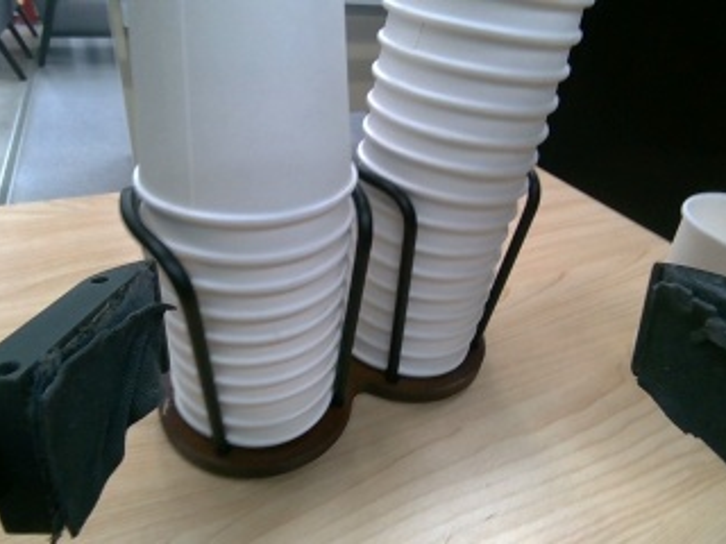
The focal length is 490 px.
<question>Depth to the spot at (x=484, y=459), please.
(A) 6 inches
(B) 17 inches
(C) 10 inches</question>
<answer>(C)</answer>
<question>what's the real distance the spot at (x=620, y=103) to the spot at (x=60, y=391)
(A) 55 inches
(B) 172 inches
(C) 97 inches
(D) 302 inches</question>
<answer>(A)</answer>
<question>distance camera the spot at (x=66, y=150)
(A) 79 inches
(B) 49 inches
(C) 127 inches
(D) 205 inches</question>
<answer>(A)</answer>
